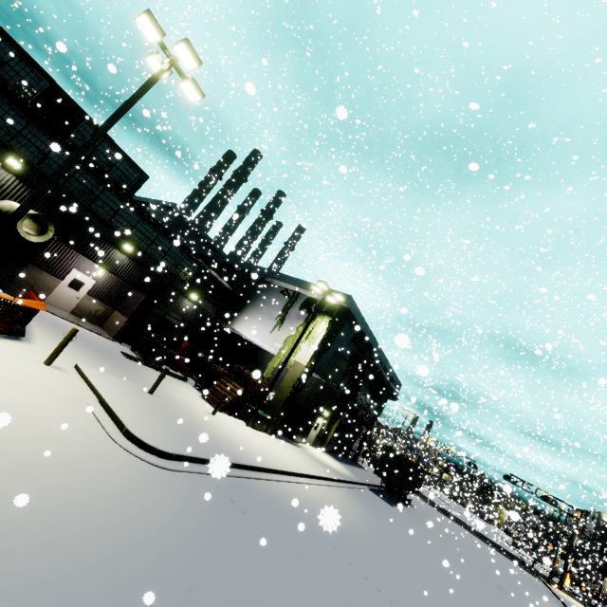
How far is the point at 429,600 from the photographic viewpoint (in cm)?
987

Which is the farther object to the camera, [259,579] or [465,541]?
[465,541]

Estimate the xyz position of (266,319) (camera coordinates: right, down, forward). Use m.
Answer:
(-3.05, 1.27, 24.70)

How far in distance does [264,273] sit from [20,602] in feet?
77.2

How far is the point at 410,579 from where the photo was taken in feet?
35.2

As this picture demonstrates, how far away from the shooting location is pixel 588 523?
66.1m

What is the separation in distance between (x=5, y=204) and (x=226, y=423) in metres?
14.0

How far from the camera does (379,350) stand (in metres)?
28.5

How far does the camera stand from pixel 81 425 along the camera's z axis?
24.4ft

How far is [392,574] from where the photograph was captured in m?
10.2

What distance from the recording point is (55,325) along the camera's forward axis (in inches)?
574

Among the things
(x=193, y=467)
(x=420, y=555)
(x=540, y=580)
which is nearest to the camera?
(x=193, y=467)

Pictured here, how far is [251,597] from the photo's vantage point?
17.4 ft

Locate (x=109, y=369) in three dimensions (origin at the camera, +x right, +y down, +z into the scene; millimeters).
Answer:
(-8288, 2817, 12969)

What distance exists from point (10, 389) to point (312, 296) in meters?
18.3

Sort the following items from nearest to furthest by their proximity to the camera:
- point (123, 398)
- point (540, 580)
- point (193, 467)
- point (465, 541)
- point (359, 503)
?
1. point (193, 467)
2. point (123, 398)
3. point (359, 503)
4. point (465, 541)
5. point (540, 580)

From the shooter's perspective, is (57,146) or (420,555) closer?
(57,146)

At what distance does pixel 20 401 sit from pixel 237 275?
74.3ft

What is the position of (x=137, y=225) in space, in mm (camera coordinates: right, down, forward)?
(-10420, -4898, 19000)

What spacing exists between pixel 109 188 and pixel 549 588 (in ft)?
171

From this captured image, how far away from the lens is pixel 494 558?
1164 inches

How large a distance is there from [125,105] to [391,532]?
826 inches

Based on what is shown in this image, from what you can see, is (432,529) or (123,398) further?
(432,529)
